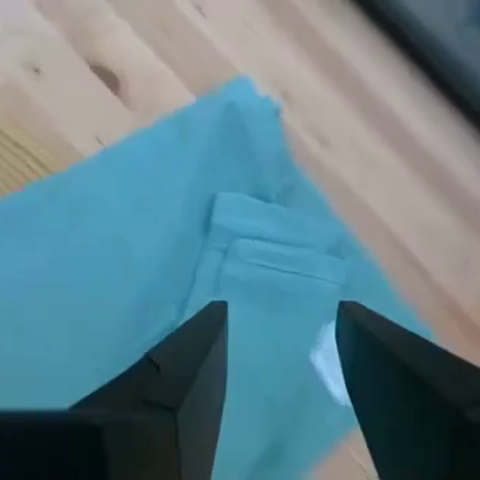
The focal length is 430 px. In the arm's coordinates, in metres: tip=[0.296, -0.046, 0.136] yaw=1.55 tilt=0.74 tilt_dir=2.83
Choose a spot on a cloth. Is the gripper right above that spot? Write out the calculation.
Cloth: at (50, 286)
Where the gripper would land: (195, 361)
Gap right in the picture ~ -0.079 m
Gap up in the picture ~ 0.033 m
Picture right, in the arm's axes = (cos(yaw), sin(yaw)) = (cos(1.55), sin(1.55)) = (0.021, 1.000)
Picture up, in the arm's axes = (-sin(yaw), cos(yaw)) = (-1.000, 0.021)
Move = gap right * picture right + gap up * picture up = -0.079 * (0.021, 1.000) + 0.033 * (-1.000, 0.021) = (-0.035, -0.078) m
New position = tip + move = (0.296, -0.046) + (-0.035, -0.078) = (0.261, -0.124) m
Distance to move = sqrt((-0.035)**2 + (-0.078)**2) = 0.085 m
Lined up (within 0.02 m)? 0.085 >= 0.02, so no
